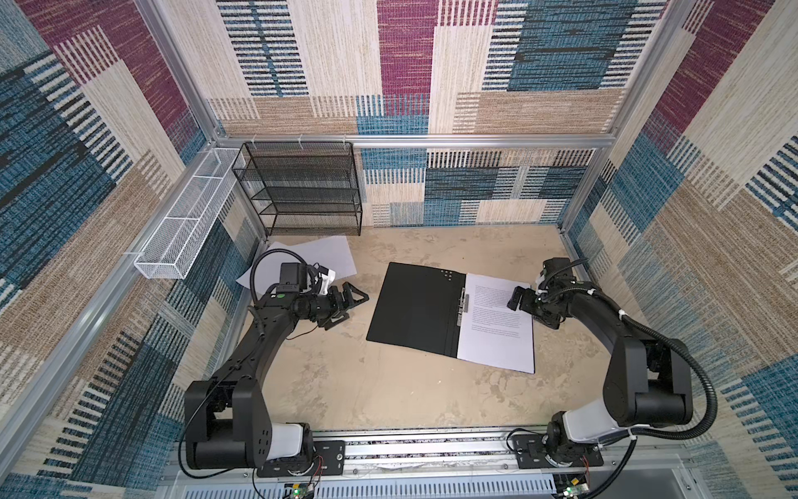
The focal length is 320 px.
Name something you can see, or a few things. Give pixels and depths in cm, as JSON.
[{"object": "white wire mesh basket", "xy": [171, 253], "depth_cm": 71.2}, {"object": "black wire mesh shelf", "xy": [295, 193], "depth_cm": 113.8}]
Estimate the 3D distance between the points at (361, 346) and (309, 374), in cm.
15.9
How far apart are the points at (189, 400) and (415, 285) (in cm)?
73.5
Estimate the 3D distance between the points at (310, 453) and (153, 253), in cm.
55.0
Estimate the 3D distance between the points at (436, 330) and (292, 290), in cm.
46.1
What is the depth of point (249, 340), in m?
0.515
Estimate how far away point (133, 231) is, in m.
0.672
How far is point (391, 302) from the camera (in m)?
1.021
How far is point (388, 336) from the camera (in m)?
0.947
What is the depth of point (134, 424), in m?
0.667
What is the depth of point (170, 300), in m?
0.776
